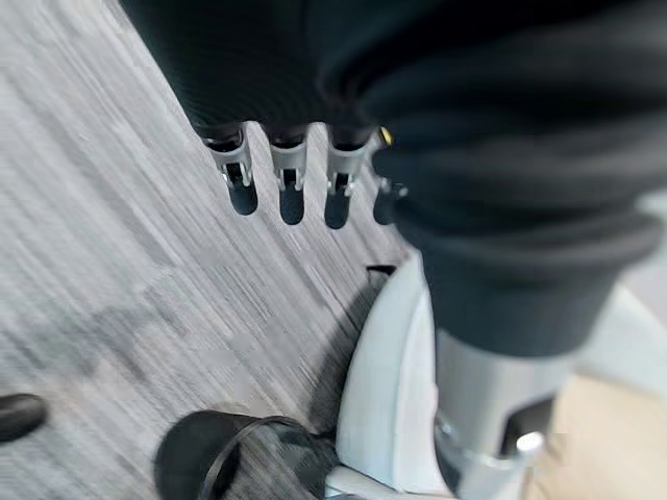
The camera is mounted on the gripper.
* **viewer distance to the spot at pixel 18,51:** 511 mm
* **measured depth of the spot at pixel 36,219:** 499 mm
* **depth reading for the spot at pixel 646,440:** 639 mm
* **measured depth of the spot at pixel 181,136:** 665 mm
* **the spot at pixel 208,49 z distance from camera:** 60 mm
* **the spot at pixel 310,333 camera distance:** 810 mm
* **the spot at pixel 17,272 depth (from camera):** 474 mm
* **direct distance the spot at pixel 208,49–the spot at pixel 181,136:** 712 mm
